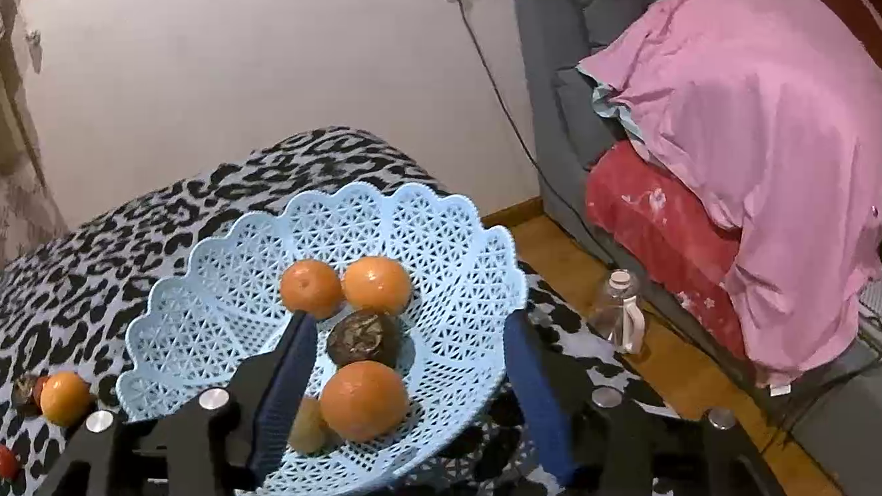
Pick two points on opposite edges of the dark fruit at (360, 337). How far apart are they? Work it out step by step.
Physical span ≈ 3.8 cm
Endpoints: (328, 337), (400, 338)
Apparent span = √((400 - 328)² + (338 - 337)²) = 72 px
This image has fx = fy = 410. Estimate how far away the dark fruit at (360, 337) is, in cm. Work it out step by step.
Depth = focal length × physical span / apparent span = 410 × 3.8 / 72 = 21.6 cm
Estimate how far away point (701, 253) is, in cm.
76.0
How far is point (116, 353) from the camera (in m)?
0.251
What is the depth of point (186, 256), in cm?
34.6
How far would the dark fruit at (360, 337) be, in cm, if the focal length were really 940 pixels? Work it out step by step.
Depth = focal length × physical span / apparent span = 940 × 3.8 / 72 = 49.6 cm
